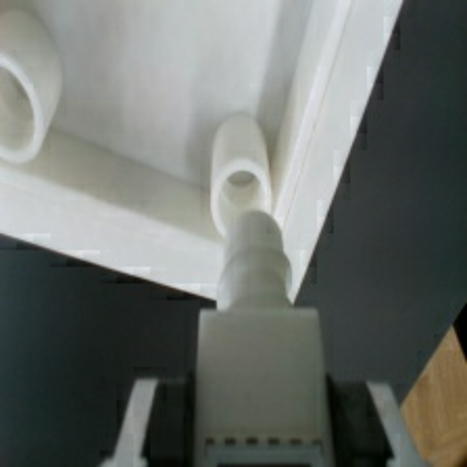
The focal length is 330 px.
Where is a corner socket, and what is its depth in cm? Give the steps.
Pixel: (242, 167)
Edges: (211, 175), (269, 175)
Span in the image = 269 - 211 = 58 px
True span ≈ 3.0 cm
Distance from the camera = focal length · true span / span in the image = 330 · 3.0 / 58 = 17.1 cm
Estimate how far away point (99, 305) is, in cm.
24.0
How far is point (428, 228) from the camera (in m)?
0.227
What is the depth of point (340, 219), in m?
0.220
